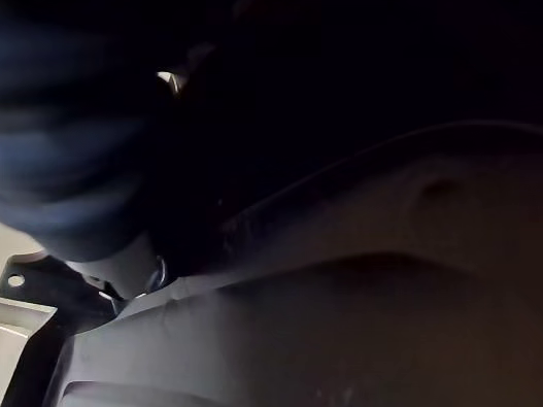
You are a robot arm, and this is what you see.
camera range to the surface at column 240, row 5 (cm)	7
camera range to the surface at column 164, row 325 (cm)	8
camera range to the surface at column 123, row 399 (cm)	8
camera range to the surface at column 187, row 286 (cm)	8
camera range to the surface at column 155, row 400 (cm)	7
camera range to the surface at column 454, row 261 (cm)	6
